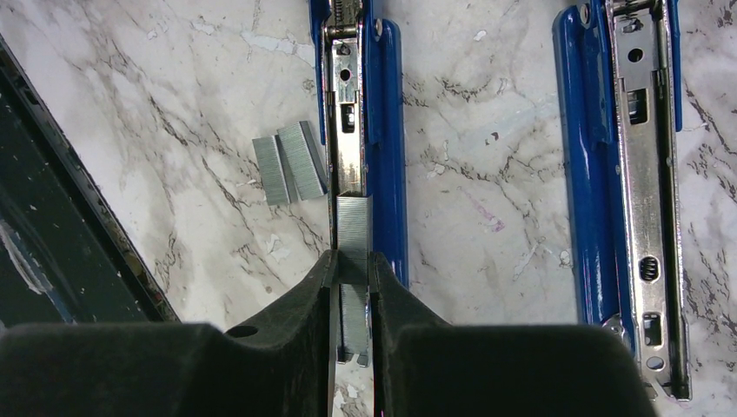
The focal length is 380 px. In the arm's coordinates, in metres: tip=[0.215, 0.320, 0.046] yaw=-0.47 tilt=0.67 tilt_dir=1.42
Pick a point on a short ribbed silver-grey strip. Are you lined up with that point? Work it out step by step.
Short ribbed silver-grey strip: pixel (295, 135)
Where the gripper would land if lowered vertically: (370, 242)
Gap right in the picture ≈ -0.035 m
Gap up in the picture ≈ 0.046 m
Picture right, in the arm's axes = (cos(yaw), sin(yaw)) = (cos(-0.47), sin(-0.47)) = (0.892, -0.453)
Picture up, in the arm's axes = (-sin(yaw), cos(yaw)) = (0.453, 0.892)
Move = gap right * picture right + gap up * picture up = -0.035 * (0.892, -0.453) + 0.046 * (0.453, 0.892) = (-0.010, 0.057) m
Target = tip + move = (0.215, 0.320) + (-0.010, 0.057) = (0.205, 0.377) m
Distance to move = sqrt((-0.010)^2 + 0.057^2) = 0.058 m
Lined up (within 0.02 m)? 0.058 >= 0.02, so no
